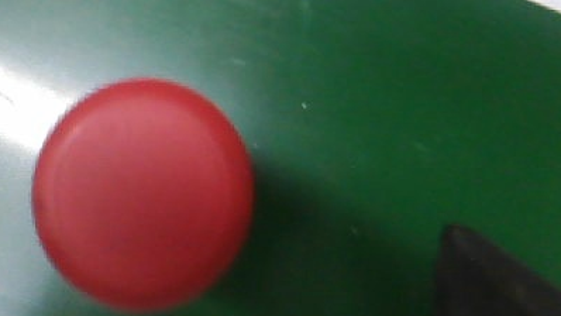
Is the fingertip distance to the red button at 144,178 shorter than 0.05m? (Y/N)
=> Y
